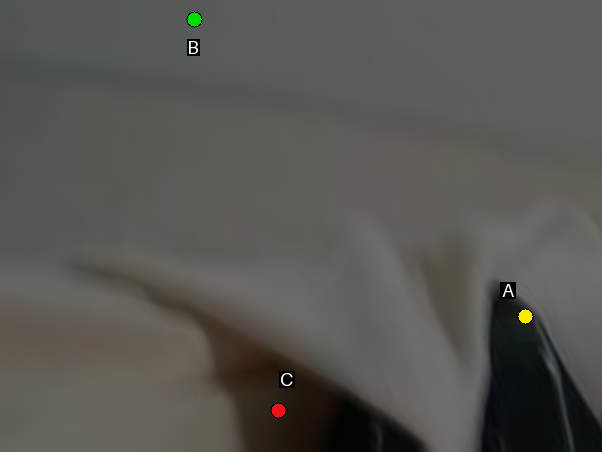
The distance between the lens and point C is 4.0 in.
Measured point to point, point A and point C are 1.1 in apart.
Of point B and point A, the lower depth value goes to point A.
